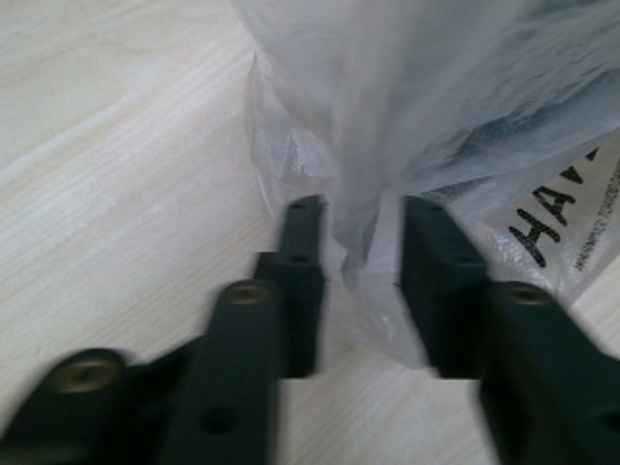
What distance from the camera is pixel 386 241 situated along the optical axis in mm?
139

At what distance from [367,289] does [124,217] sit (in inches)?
3.50

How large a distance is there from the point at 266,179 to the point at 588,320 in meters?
0.131

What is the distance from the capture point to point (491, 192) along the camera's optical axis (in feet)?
0.499

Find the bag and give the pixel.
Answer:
(465, 126)

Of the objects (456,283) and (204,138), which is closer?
(456,283)

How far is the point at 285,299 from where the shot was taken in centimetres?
8.1

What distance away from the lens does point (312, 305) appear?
0.268 ft

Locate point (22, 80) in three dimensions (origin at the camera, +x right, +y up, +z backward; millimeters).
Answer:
(-107, 57, -162)

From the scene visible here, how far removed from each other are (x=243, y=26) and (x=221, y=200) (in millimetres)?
73

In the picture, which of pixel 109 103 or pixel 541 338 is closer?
pixel 541 338

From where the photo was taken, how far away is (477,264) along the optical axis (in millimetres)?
79

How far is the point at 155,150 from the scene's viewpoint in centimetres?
15.8

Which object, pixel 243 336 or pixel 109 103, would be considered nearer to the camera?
pixel 243 336

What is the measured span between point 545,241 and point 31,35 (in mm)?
212

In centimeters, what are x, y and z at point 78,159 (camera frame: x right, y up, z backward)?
(-8.4, 2.6, -15.6)

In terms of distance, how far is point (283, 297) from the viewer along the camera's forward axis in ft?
0.264

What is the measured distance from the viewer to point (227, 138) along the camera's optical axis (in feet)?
0.527
